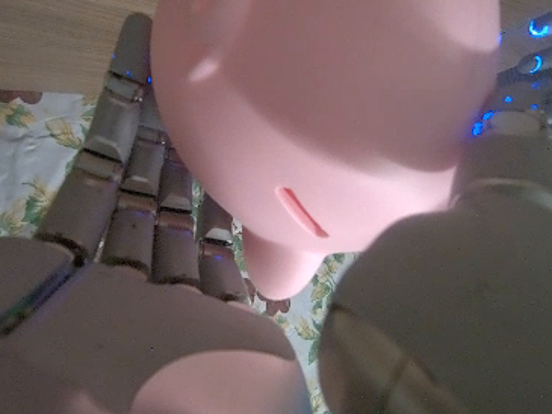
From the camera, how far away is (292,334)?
0.520m

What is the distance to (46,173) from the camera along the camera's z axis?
1.141 ft

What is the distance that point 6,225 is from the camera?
0.319 meters

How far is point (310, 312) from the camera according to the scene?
0.550 m

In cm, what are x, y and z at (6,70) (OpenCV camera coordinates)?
(-26.4, -12.4, 29.9)

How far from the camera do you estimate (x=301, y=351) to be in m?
0.525

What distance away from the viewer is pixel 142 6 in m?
0.267

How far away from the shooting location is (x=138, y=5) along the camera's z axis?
0.264 meters

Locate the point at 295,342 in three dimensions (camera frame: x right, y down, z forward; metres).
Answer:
(0.026, 0.189, 0.522)

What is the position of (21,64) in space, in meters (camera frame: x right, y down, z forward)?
(-0.245, -0.128, 0.296)

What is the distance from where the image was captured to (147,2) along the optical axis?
0.263m

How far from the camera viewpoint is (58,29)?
0.865ft
